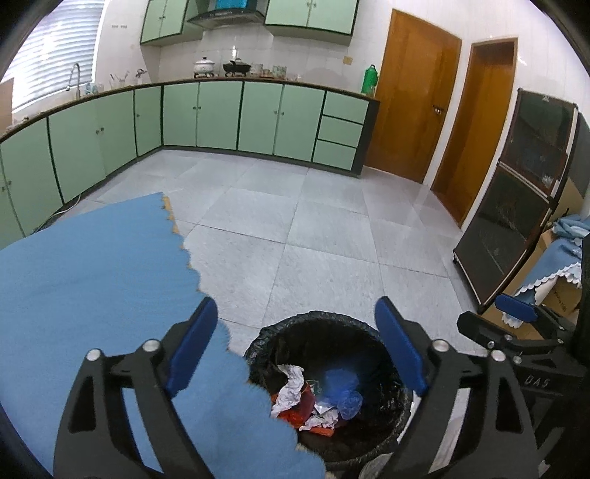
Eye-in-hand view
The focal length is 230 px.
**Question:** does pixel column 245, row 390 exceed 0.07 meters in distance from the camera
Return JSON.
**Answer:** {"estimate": true}

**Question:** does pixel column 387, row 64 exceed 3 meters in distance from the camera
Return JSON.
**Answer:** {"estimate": false}

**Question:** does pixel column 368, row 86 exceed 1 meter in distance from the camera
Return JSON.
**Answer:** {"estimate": true}

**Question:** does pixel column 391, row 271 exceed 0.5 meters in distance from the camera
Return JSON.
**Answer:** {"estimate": true}

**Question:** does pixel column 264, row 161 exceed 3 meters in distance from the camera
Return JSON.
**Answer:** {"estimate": false}

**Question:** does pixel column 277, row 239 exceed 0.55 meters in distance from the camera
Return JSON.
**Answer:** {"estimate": true}

